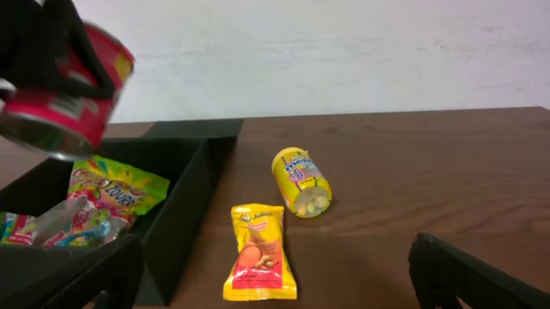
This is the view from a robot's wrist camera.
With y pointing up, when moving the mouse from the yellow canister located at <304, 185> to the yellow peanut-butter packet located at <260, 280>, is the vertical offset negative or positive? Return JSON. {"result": "negative"}
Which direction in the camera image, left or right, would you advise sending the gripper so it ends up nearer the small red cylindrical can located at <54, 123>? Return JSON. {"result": "left"}
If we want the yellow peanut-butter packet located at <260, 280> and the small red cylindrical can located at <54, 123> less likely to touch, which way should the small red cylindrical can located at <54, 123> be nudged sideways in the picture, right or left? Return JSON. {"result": "left"}
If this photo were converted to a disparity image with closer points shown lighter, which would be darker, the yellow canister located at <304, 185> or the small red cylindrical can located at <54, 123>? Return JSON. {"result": "the yellow canister"}
